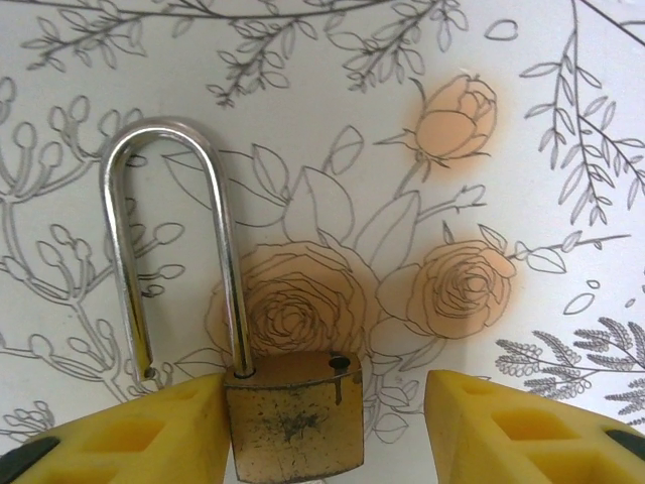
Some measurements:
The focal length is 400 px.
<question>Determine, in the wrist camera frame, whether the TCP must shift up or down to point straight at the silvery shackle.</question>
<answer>up</answer>
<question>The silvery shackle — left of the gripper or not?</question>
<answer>yes</answer>
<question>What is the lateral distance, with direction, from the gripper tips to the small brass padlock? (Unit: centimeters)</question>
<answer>left by 0.8 cm</answer>
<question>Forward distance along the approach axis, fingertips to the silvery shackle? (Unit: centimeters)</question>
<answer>0.8 cm</answer>
